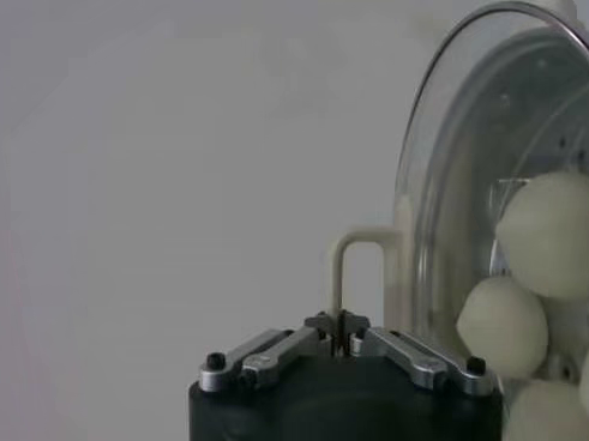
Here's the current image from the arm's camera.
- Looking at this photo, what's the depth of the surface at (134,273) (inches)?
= 21.5
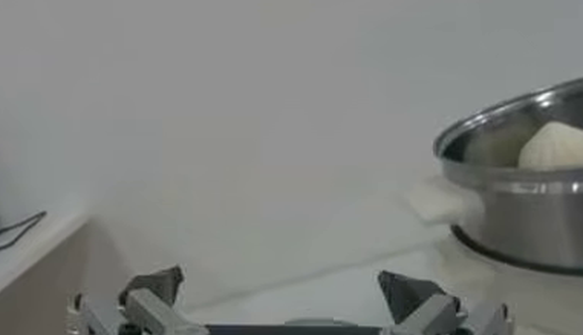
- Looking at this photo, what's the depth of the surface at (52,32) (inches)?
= 28.7
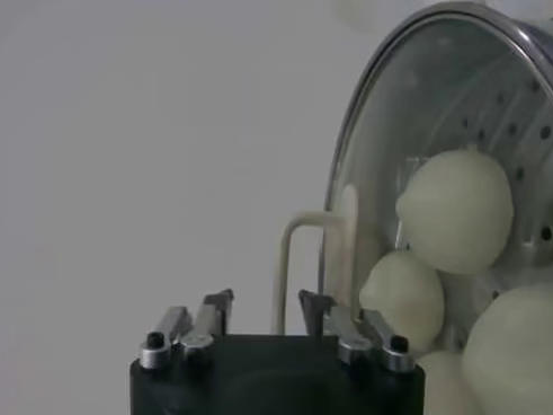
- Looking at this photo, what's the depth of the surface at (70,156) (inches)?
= 19.8
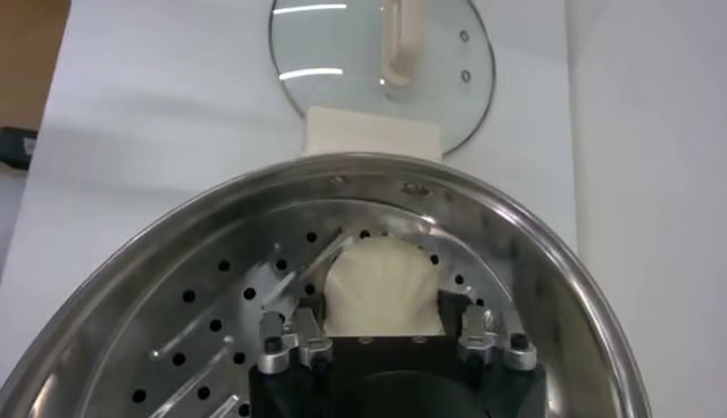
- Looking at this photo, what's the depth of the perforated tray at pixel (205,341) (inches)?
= 8.2
